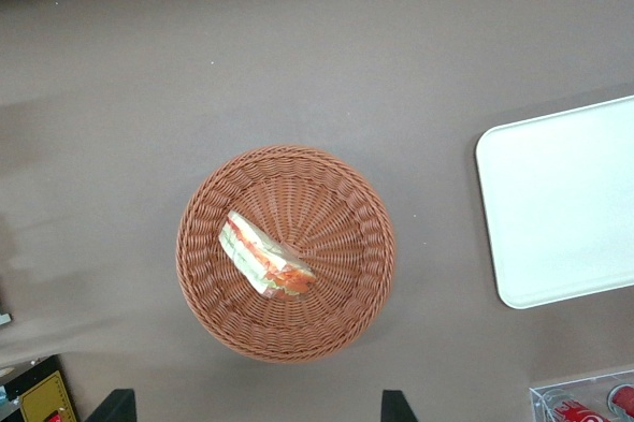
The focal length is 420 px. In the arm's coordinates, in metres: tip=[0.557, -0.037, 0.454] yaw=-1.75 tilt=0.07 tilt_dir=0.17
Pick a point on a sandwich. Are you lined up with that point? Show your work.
Sandwich: pixel (264, 258)
Going straight down, the gripper lands at: (288, 278)
Offset right in the picture: about -0.028 m
Offset up in the picture: about 0.024 m
Picture right, in the arm's axes = (cos(yaw), sin(yaw)) = (cos(-1.75), sin(-1.75)) = (-0.178, -0.984)
Picture up, in the arm's axes = (-sin(yaw), cos(yaw)) = (0.984, -0.178)
Move = offset right * picture right + offset up * picture up = -0.028 * (-0.178, -0.984) + 0.024 * (0.984, -0.178) = (0.029, 0.023) m
Goal = tip + move = (0.557, -0.037) + (0.029, 0.023) = (0.586, -0.014) m
Distance to move = sqrt(0.029^2 + 0.023^2) = 0.037 m
Lined up (within 0.02 m)? 0.037 >= 0.02, so no
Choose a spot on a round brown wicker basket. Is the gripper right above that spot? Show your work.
Round brown wicker basket: pixel (204, 290)
Going straight down, the gripper lands at: (288, 278)
Offset right in the picture: about -0.120 m
Offset up in the picture: about -0.028 m
Picture right, in the arm's axes = (cos(yaw), sin(yaw)) = (cos(-1.75), sin(-1.75)) = (-0.178, -0.984)
Picture up, in the arm's axes = (-sin(yaw), cos(yaw)) = (0.984, -0.178)
Move = offset right * picture right + offset up * picture up = -0.120 * (-0.178, -0.984) + (-0.028) * (0.984, -0.178) = (-0.006, 0.123) m
Goal = tip + move = (0.557, -0.037) + (-0.006, 0.123) = (0.551, 0.086) m
Distance to move = sqrt((-0.006)^2 + 0.123^2) = 0.123 m
Lined up (within 0.02 m)? 0.123 >= 0.02, so no
